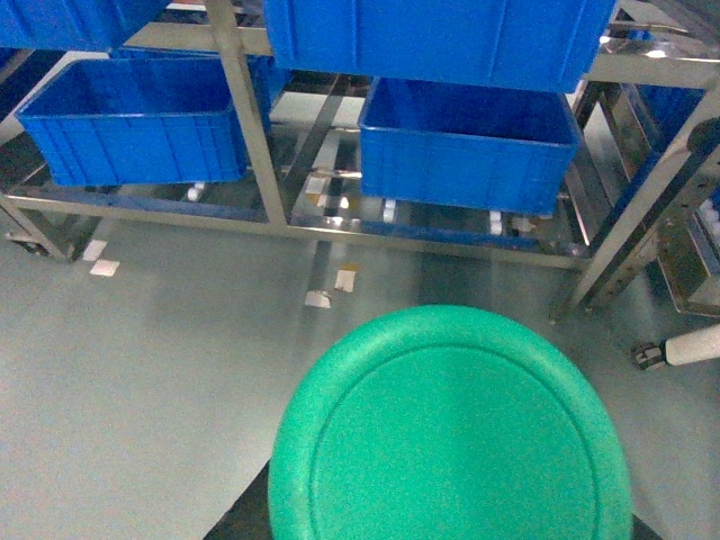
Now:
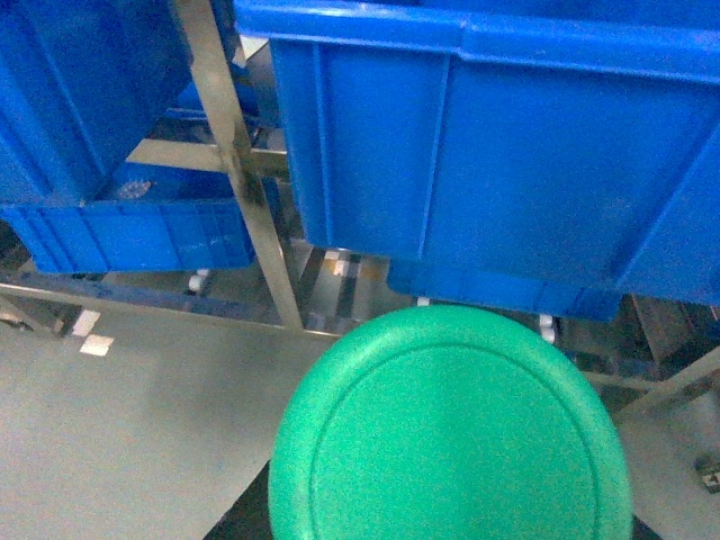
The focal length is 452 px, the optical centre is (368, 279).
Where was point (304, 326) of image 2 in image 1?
[287, 222]
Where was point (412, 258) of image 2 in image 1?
[350, 65]
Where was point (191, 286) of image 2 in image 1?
[189, 196]
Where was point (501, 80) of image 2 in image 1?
out of view
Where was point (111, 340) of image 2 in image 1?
[118, 262]
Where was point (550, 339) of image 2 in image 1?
[498, 229]
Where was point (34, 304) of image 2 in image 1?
[49, 225]
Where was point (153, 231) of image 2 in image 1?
[156, 143]
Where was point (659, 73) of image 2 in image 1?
out of view
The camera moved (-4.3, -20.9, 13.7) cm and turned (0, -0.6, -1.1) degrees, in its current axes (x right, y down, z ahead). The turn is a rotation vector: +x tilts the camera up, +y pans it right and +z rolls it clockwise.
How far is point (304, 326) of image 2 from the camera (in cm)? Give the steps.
Same point in image 1: (287, 222)
Lens distortion: small
Corrected for the turn = (287, 222) rotated by (0, 0.6, 1.1) degrees = (293, 221)
Disparity in y = 221 - 326 = -105 px
Pixels from centre = 221 - 279 = -58 px
Depth = (focal length × move down - pixels from centre × move ahead) / disparity = (452 × (-20.9) - (-58) × 13.7) / (-105) = (-9446.8 - (-794.6)) / (-105) = -8652.2 / (-105) = 82.4 cm
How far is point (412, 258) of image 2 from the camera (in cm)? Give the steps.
Same point in image 1: (350, 65)
Lens distortion: small
Corrected for the turn = (350, 65) rotated by (0, 0.6, 1.1) degrees = (359, 65)
Disparity in y = 65 - 258 = -193 px
Pixels from centre = 65 - 279 = -214 px
Depth = (focal length × move down - pixels from centre × move ahead) / disparity = (452 × (-20.9) - (-214) × 13.7) / (-193) = (-9446.8 - (-2931.8)) / (-193) = -6515 / (-193) = 33.8 cm
